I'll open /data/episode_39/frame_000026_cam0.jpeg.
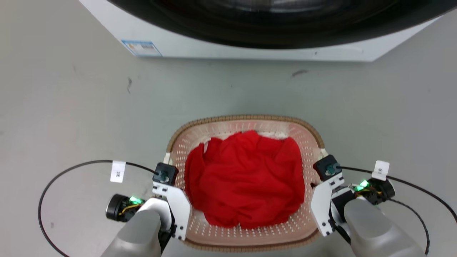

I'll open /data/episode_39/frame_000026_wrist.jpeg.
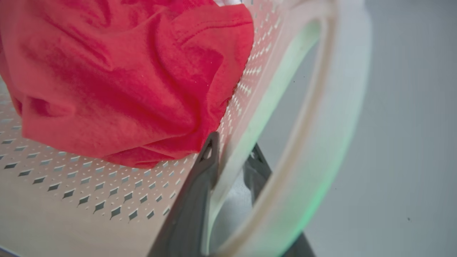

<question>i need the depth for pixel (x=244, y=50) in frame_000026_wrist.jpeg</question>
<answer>172 mm</answer>
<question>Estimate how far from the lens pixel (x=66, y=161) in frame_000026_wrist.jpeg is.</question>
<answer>162 mm</answer>
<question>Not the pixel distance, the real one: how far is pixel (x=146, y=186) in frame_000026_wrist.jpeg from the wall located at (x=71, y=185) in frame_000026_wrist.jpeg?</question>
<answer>63 mm</answer>
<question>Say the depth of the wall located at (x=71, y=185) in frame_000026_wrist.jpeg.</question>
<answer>154 mm</answer>
